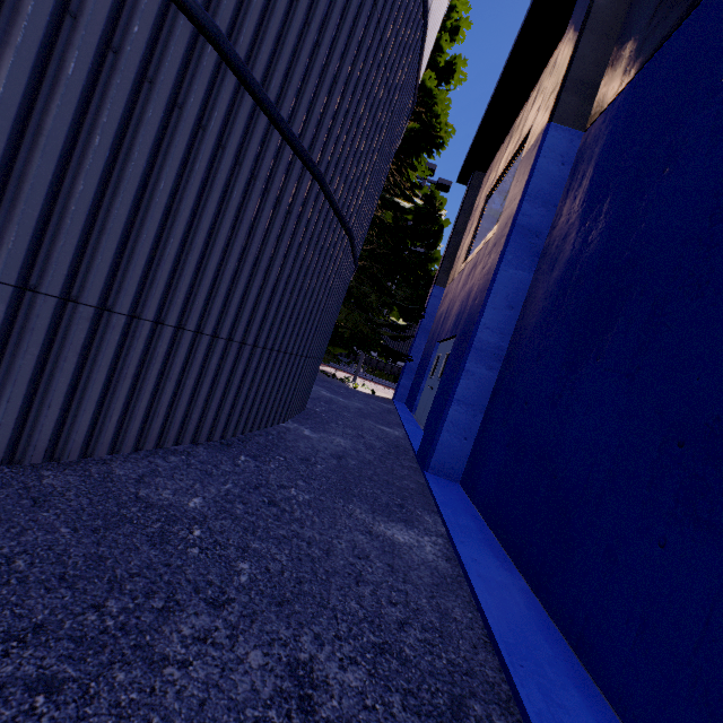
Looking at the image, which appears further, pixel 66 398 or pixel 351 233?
pixel 351 233

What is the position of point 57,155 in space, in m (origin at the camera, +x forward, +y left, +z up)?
(1.80, 1.51, 1.03)

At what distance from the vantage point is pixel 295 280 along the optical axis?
3896mm

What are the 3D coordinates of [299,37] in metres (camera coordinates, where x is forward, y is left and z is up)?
(2.84, 0.48, 2.54)

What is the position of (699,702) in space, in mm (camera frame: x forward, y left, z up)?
(1369, -1281, -1290)

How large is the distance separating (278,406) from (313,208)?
241 cm

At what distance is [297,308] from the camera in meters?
4.20

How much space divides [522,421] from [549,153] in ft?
12.3

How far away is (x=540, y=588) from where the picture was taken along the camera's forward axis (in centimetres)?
250

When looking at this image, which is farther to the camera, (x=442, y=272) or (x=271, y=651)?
(x=442, y=272)

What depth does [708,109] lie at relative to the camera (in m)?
2.51

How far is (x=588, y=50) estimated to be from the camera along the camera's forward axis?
16.0 feet

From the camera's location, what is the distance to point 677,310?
2.16 m

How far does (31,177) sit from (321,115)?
2456 mm

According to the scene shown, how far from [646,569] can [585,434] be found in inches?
38.9

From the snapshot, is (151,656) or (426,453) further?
(426,453)

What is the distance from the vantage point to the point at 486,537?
3.32m

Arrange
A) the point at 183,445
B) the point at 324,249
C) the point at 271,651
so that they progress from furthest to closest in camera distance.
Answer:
1. the point at 324,249
2. the point at 183,445
3. the point at 271,651

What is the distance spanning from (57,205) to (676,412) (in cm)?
340

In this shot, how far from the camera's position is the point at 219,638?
4.61 feet

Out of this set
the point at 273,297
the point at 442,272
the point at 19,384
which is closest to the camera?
the point at 19,384

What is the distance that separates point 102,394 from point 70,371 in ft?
0.84

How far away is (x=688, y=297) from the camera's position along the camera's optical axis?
2104 millimetres
